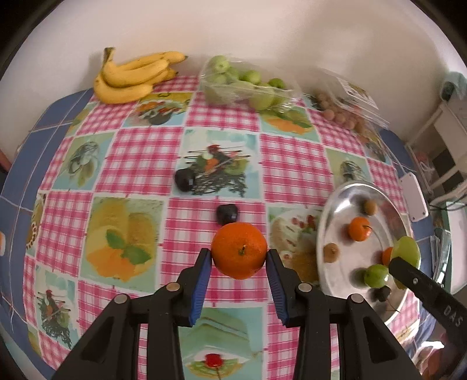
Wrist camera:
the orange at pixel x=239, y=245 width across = 3.7 cm.
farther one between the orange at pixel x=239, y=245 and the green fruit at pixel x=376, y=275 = The green fruit.
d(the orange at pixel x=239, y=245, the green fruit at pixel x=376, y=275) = 22.2 cm.
